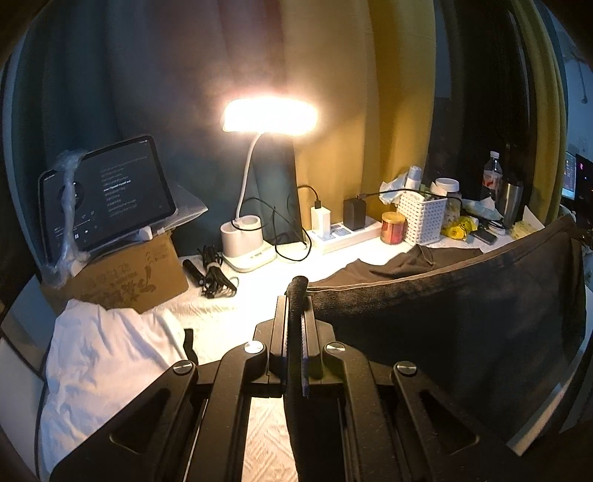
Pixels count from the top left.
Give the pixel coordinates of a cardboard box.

(136, 278)

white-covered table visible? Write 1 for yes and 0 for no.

1

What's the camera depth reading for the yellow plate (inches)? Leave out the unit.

no yellow plate in view

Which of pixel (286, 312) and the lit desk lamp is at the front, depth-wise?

pixel (286, 312)

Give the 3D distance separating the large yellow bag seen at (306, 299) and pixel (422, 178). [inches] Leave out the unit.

no large yellow bag visible

